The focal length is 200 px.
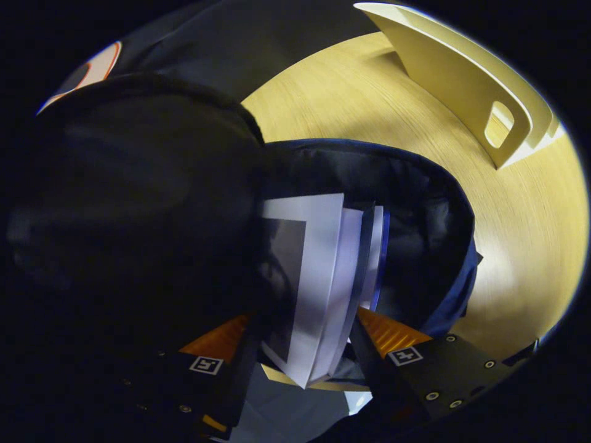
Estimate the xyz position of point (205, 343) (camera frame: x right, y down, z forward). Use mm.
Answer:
(-49, 75, 79)

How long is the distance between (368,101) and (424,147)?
0.418 feet

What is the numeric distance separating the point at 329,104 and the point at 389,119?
116 mm

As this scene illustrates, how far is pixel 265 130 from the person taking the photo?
1.223ft

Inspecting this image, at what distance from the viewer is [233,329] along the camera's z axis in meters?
0.10

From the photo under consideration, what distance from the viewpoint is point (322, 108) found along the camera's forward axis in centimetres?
29.4

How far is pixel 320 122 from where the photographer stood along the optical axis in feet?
0.97

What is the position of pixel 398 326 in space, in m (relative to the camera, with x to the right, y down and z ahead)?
(0.064, 0.073, 0.093)

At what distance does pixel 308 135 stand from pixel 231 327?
1.074 feet

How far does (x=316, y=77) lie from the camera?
0.30m

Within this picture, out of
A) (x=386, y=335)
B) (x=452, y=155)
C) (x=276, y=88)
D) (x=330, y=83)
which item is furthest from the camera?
(x=276, y=88)

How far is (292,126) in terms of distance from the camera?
0.33 metres

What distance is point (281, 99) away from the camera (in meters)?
0.35

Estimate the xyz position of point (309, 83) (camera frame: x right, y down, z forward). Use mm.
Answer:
(30, -321, 309)

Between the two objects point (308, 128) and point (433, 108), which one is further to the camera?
point (308, 128)

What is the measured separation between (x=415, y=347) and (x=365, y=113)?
0.32 metres

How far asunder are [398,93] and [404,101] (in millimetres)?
23

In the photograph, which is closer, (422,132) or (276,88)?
(422,132)

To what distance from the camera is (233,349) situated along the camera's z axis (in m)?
0.08

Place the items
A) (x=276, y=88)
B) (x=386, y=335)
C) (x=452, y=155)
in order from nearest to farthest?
(x=386, y=335)
(x=452, y=155)
(x=276, y=88)

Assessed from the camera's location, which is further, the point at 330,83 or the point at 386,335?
the point at 330,83

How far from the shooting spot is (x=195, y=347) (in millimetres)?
74

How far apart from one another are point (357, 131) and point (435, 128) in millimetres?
119
